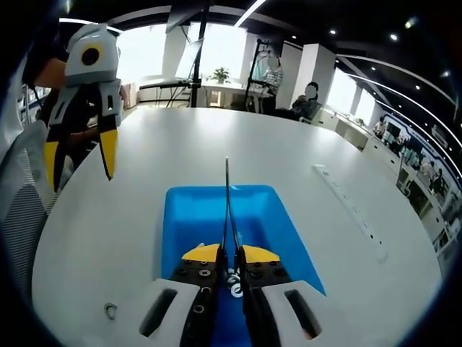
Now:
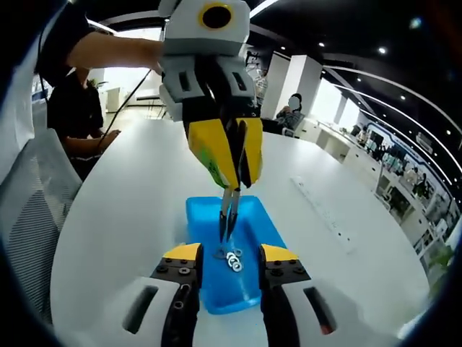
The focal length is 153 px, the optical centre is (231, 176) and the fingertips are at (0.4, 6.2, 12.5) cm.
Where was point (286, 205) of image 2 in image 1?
[309, 198]
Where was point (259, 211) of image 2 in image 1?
[274, 203]
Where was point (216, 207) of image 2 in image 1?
[222, 199]
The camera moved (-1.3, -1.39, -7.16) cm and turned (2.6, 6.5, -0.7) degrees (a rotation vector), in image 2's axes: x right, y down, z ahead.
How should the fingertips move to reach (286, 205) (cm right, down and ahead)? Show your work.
Match in image 1: (309, 198)
Lens distortion: small
Corrected for the turn = (309, 198) rotated by (-2.6, -6.5, 0.7) degrees = (288, 205)
Shift in x = 288 − 286 = 2 px, too small to triangulate
Depth ≈ 34.3 cm
Right of the camera ≈ 13.0 cm
Down from the camera ≈ 6.8 cm
Offset = (right, down, depth) − fingertips = (13.0, 6.8, 34.3) − (0.4, 6.2, 12.5) = (12.6, 0.6, 21.8) cm
Between the fingers? no
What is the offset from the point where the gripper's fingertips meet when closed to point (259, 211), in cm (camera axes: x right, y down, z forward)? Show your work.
Match in image 1: (274, 203)
Lens distortion: small
Corrected for the turn = (274, 203) rotated by (-2.6, -6.5, 0.7) degrees = (256, 210)
Shift in x = 256 − 259 = -3 px, too small to triangulate
Depth ≈ 24.6 cm
Right of the camera = (x − centre x) × depth ÷ focal length = (259 − 231) × 24.6 ÷ 153 = 4.5 cm
Down from the camera = (y − centre y) × depth ÷ focal length = (211 − 176) × 24.6 ÷ 153 = 5.6 cm
Offset = (right, down, depth) − fingertips = (4.5, 5.6, 24.6) − (0.4, 6.2, 12.5) = (4.1, -0.6, 12.1) cm
Between the fingers? no
